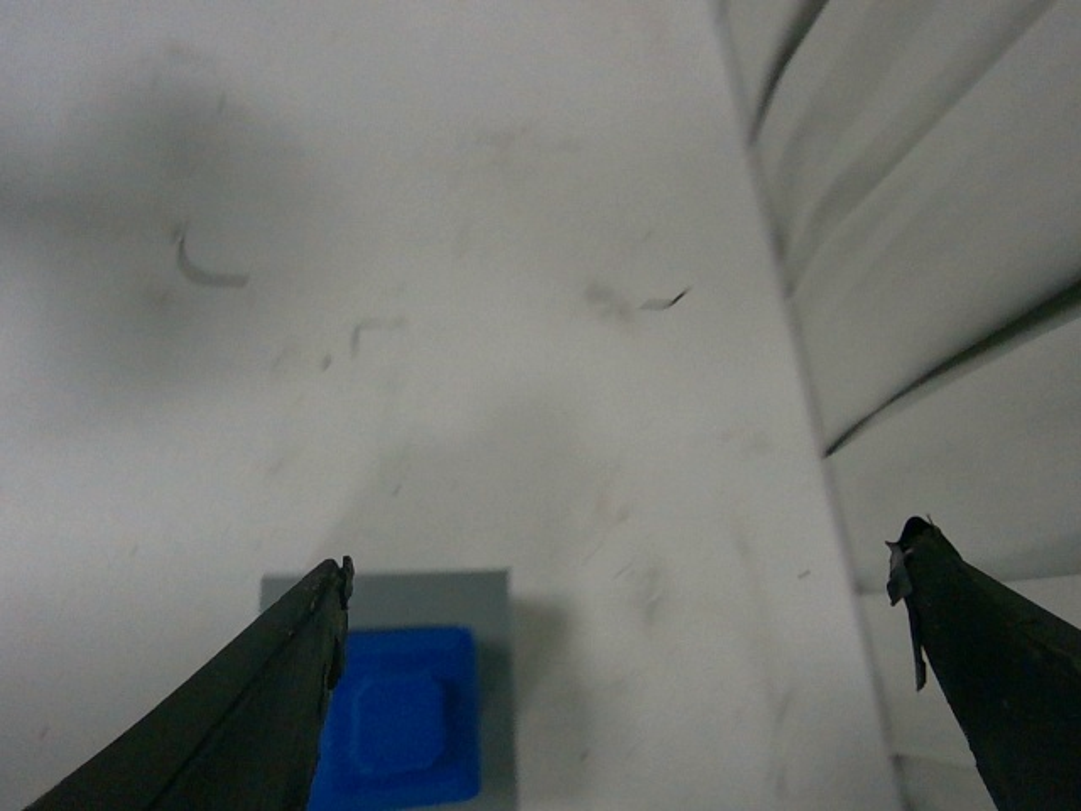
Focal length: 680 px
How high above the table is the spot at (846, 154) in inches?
roughly 2.9 inches
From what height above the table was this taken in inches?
roughly 12.8 inches
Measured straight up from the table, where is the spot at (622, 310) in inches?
roughly 0.0 inches
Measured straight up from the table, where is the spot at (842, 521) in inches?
roughly 0.0 inches
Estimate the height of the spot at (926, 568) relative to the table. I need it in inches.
roughly 9.5 inches
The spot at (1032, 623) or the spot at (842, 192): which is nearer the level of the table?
the spot at (842, 192)
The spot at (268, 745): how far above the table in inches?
roughly 9.2 inches
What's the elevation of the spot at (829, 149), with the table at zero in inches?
roughly 2.5 inches
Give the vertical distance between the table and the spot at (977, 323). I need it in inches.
roughly 4.6 inches
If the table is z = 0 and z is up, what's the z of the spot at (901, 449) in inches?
roughly 1.6 inches
